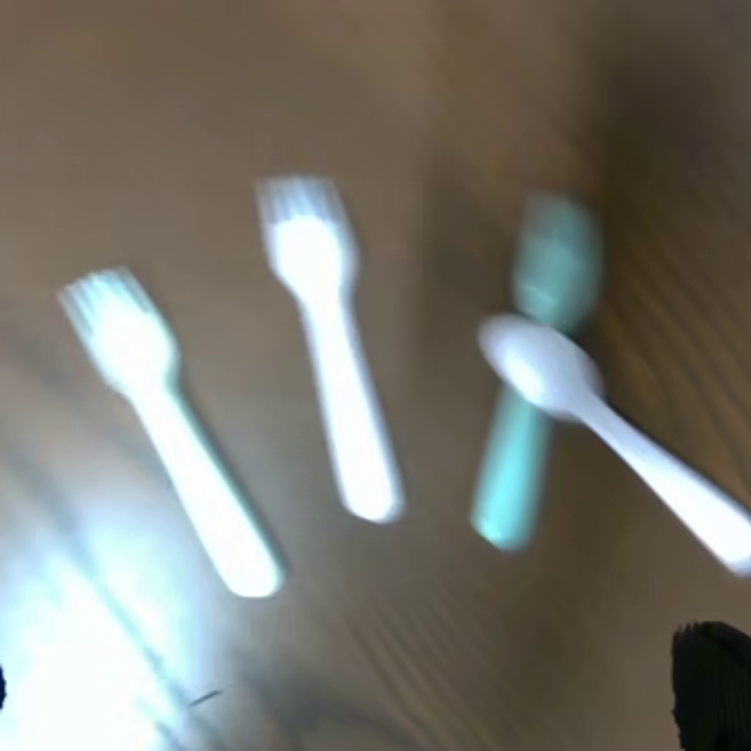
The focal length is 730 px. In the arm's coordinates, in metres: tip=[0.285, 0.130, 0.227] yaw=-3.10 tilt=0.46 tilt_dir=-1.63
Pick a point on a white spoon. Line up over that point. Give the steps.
White spoon: pixel (537, 358)
Spot straight below the gripper: (301, 477)
Gap right in the picture ~ 0.106 m
Gap up in the picture ~ 0.056 m
Picture right, in the arm's axes = (cos(yaw), sin(yaw)) = (cos(-3.10), sin(-3.10)) = (-0.999, -0.042)
Picture up, in the arm's axes = (-sin(yaw), cos(yaw)) = (0.042, -0.999)
Move = gap right * picture right + gap up * picture up = 0.106 * (-0.999, -0.042) + 0.056 * (0.042, -0.999) = (-0.104, -0.060) m
Target = tip + move = (0.285, 0.130) + (-0.104, -0.060) = (0.181, 0.070) m
Length of the move = sqrt((-0.104)**2 + (-0.060)**2) = 0.120 m
Lined up to begin with (within 0.02 m)? 0.120 >= 0.02, so no
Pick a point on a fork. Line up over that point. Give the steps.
Fork: pixel (121, 325)
Spot straight below the gripper: (301, 477)
Gap right in the picture ~ -0.081 m
Gap up in the picture ~ 0.068 m
Picture right, in the arm's axes = (cos(yaw), sin(yaw)) = (cos(-3.10), sin(-3.10)) = (-0.999, -0.042)
Picture up, in the arm's axes = (-sin(yaw), cos(yaw)) = (0.042, -0.999)
Move = gap right * picture right + gap up * picture up = -0.081 * (-0.999, -0.042) + 0.068 * (0.042, -0.999) = (0.084, -0.065) m
Target = tip + move = (0.285, 0.130) + (0.084, -0.065) = (0.369, 0.065) m
Length of the move = sqrt(0.084**2 + (-0.065)**2) = 0.106 m
Lined up to begin with (within 0.02 m)? 0.106 >= 0.02, so no
